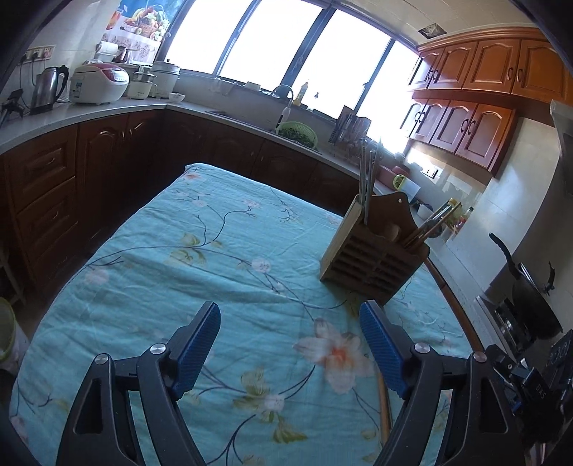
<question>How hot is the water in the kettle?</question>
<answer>The photo can't show how hot any water in the kettle is.</answer>
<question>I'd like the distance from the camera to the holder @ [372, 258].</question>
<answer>33.9 cm</answer>
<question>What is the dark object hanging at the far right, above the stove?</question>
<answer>It looks like a dark frying pan or wok with a handle.</answer>
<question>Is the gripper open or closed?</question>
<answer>It is open.</answer>
